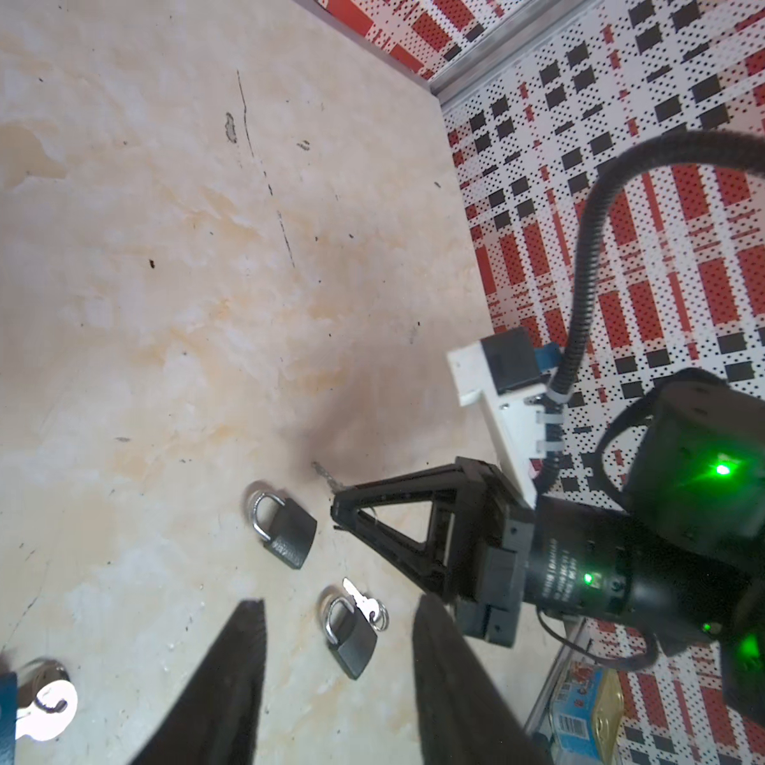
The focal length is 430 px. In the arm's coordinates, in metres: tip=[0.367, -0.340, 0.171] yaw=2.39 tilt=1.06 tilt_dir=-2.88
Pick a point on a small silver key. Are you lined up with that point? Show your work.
Small silver key: at (370, 607)
Spot straight below the gripper: (96, 591)
Error right in the image ≈ 0.192 m
Error up in the image ≈ -0.020 m
Image right, in the arm's axes = (cos(yaw), sin(yaw)) = (cos(2.39), sin(2.39)) = (-0.731, 0.683)
Image up, in the arm's axes = (-sin(yaw), cos(yaw)) = (-0.683, -0.731)
Move = error right · image right + error up · image up = 0.192 · (-0.731, 0.683) + (-0.020) · (-0.683, -0.731) = (-0.127, 0.146) m
Target = tip + move = (0.367, -0.340) + (-0.127, 0.146) = (0.240, -0.194) m
Length of the move = √((-0.127)² + 0.146²) = 0.194 m
Lined up (within 0.02 m)? 0.194 ≥ 0.02, so no
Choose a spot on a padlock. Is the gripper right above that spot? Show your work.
Padlock: at (293, 527)
Spot straight below the gripper: (96, 591)
Error right in the image ≈ 0.108 m
Error up in the image ≈ 0.030 m
Image right, in the arm's axes = (cos(yaw), sin(yaw)) = (cos(2.39), sin(2.39)) = (-0.731, 0.683)
Image up, in the arm's axes = (-sin(yaw), cos(yaw)) = (-0.683, -0.731)
Move = error right · image right + error up · image up = 0.108 · (-0.731, 0.683) + 0.030 · (-0.683, -0.731) = (-0.099, 0.052) m
Target = tip + move = (0.367, -0.340) + (-0.099, 0.052) = (0.268, -0.288) m
Length of the move = √((-0.099)² + 0.052²) = 0.112 m
Lined up (within 0.02 m)? 0.112 ≥ 0.02, so no
